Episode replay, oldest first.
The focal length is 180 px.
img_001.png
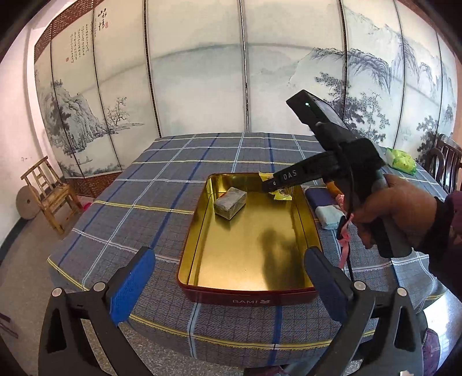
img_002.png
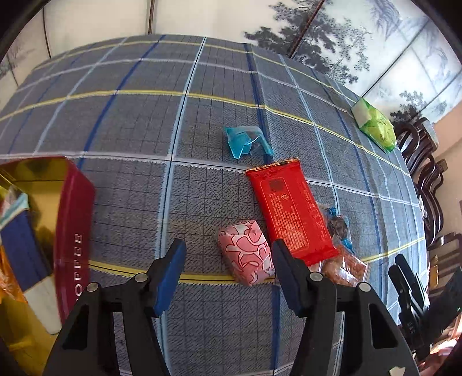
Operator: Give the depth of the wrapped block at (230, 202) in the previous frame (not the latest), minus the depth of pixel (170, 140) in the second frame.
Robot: 13.7 cm.
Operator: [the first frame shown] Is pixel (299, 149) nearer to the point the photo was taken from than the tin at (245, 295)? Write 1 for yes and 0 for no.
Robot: 0
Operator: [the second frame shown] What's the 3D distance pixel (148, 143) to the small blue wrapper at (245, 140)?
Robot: Roughly 10.3 cm.
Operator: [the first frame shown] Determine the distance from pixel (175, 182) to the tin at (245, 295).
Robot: Roughly 34.1 cm.
